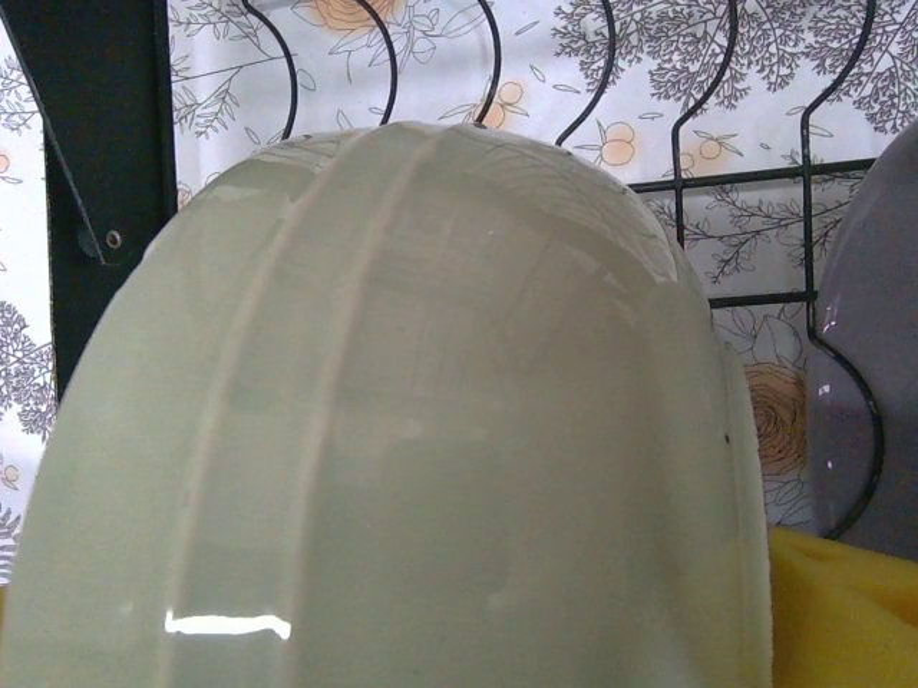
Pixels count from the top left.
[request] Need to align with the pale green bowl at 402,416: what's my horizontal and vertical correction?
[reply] left: 0.3 in, up: 1.6 in
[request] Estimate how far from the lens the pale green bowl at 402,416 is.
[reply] 2.2 in
